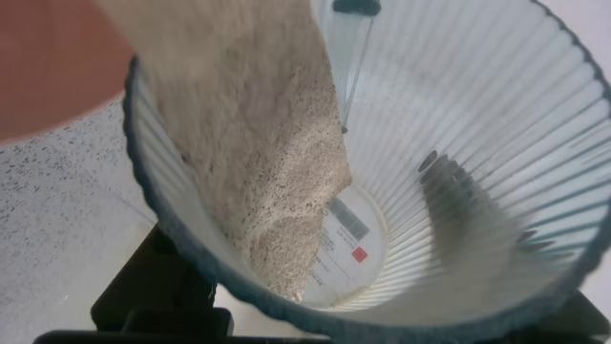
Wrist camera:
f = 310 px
Of the two, the pink bowl located at (x=48, y=57) and point (x=58, y=250), which is closest to the camera? -> The pink bowl located at (x=48, y=57).
what depth is point (x=24, y=106) at
Use cm. Round it. -> 9 cm.
What is the distance between the pink bowl located at (x=48, y=57) and point (x=58, y=250), measured point to point? Use cm. Round it. -> 32 cm.
